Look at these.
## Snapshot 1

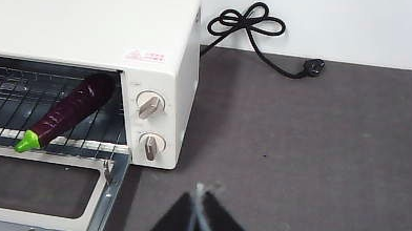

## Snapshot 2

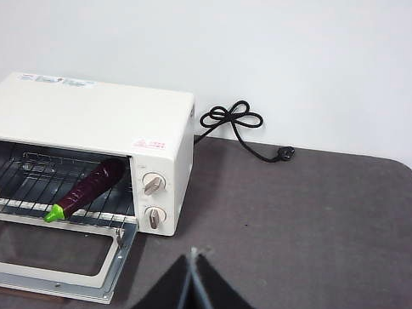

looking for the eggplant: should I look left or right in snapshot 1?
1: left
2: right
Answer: 1
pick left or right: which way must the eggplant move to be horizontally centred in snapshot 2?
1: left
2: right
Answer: 2
